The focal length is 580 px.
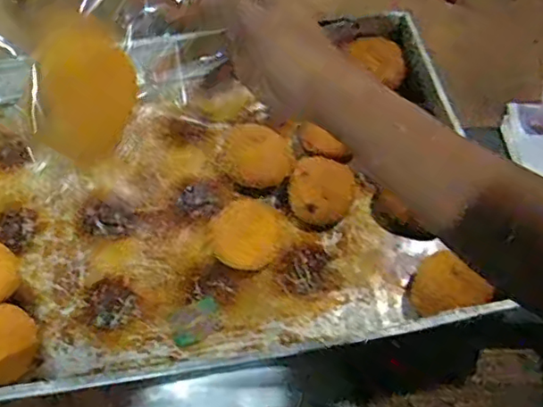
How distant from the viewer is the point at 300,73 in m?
0.354

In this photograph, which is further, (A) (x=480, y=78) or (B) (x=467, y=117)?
(A) (x=480, y=78)

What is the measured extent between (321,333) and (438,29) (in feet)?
1.775

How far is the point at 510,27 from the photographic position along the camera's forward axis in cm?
88.2

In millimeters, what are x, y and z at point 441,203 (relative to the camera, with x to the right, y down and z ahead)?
(110, 0, 390)

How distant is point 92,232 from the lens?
2.101 ft

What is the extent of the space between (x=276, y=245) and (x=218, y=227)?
0.067 m

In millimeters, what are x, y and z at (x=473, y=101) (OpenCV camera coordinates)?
(248, -127, 737)

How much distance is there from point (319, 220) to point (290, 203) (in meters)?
0.037

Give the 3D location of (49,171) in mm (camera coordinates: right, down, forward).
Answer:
(-266, -38, 667)

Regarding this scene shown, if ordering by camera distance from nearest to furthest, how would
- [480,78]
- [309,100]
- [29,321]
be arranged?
1. [309,100]
2. [29,321]
3. [480,78]

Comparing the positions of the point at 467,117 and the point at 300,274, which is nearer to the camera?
the point at 300,274

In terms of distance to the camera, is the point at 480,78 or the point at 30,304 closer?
the point at 30,304

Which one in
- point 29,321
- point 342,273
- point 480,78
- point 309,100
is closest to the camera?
point 309,100

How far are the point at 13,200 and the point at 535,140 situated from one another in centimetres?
61.6

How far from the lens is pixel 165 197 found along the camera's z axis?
667mm

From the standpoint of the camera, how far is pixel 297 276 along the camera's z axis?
623 millimetres

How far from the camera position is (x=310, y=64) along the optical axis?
0.348m

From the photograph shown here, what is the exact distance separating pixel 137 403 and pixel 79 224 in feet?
0.674

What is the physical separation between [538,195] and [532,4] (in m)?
0.602

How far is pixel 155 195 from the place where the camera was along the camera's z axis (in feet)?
2.189

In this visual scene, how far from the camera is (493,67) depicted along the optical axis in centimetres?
89.7

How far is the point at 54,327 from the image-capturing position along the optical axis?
1.916 ft
